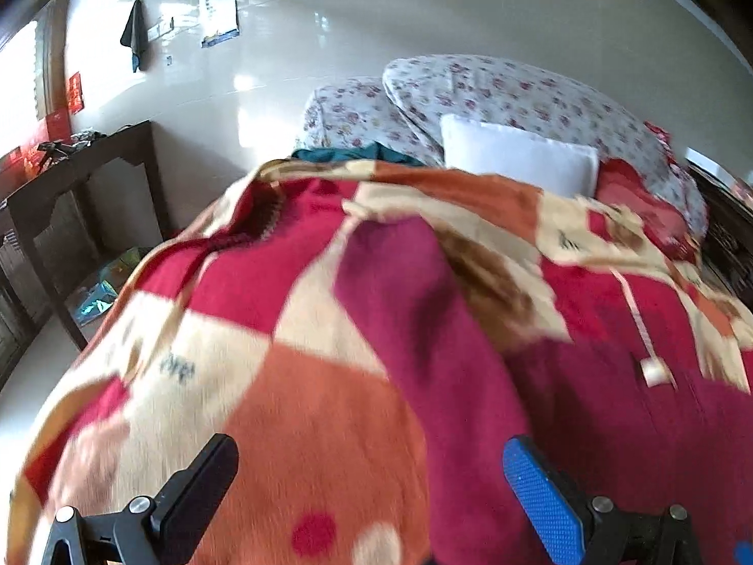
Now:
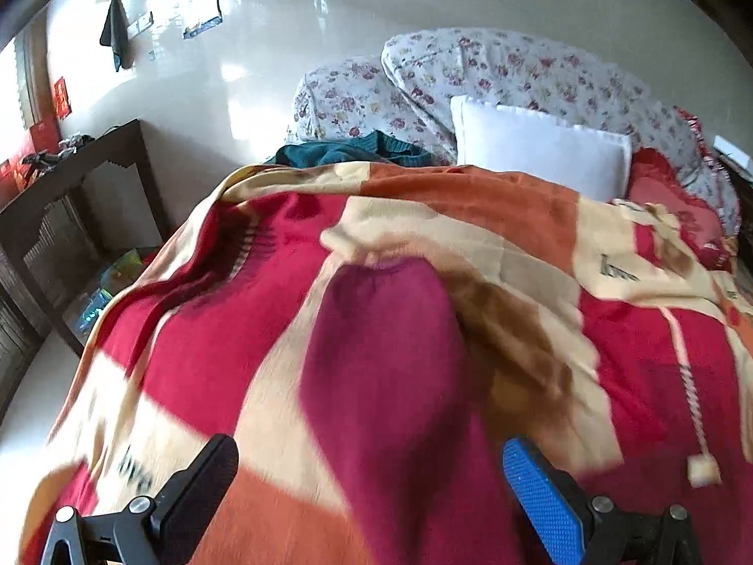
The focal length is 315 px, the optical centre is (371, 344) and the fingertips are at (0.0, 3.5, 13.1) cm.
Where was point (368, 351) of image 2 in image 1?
[381, 271]
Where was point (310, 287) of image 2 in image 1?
[334, 234]
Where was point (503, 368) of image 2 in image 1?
[478, 287]
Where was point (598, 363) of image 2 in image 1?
[555, 299]
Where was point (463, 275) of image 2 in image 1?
[448, 231]
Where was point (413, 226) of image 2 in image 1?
[410, 202]
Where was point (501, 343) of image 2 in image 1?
[476, 272]
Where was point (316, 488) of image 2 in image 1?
[344, 352]
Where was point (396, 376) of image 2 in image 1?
[402, 286]
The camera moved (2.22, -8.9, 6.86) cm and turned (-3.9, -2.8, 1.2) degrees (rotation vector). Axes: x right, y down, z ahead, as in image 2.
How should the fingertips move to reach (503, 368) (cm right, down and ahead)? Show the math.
Match in image 1: (478, 287)
Lens distortion: small
Without the rotation = (478, 287) rotated by (3.9, 2.8, -1.2) degrees = (496, 261)
Parallax in y = 261 - 368 = -107 px
Pixels from centre = 261 - 344 = -83 px
Depth = (focal length × move down - pixels from centre × move ahead) / parallax = (315 × (-8.9) - (-83) × 6.86) / (-107) = (-2803.5 - (-569.38)) / (-107) = -2234.12 / (-107) = 20.9 cm
Right of the camera ≈ 9.4 cm
Down from the camera ≈ 1.7 cm
Offset = (right, down, depth) - fingertips = (9.4, 1.7, 20.9) - (0.0, 3.5, 13.1) = (9.4, -1.8, 7.8) cm
Would the fingertips close on that exact spot? no
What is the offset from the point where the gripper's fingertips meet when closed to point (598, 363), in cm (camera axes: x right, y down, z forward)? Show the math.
Match in image 1: (555, 299)
Lens distortion: too large to triangulate
Estimated depth ≈ 21.4 cm
Right of the camera ≈ 19.2 cm
Down from the camera ≈ 1.6 cm
Offset = (right, down, depth) - fingertips = (19.2, 1.6, 21.4) - (0.0, 3.5, 13.1) = (19.2, -1.9, 8.3) cm
Would the fingertips close on that exact spot? no
